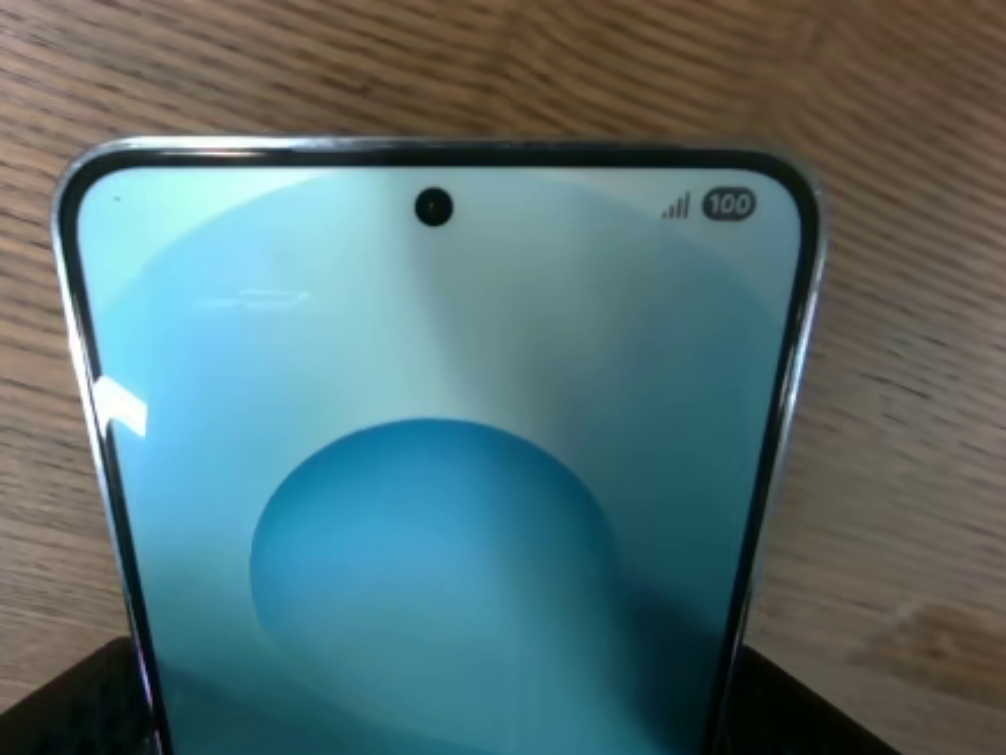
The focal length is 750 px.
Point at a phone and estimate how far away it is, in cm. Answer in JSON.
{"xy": [439, 347], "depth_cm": 7.2}
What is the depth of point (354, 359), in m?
0.07
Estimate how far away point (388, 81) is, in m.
0.10
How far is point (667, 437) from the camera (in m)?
0.07
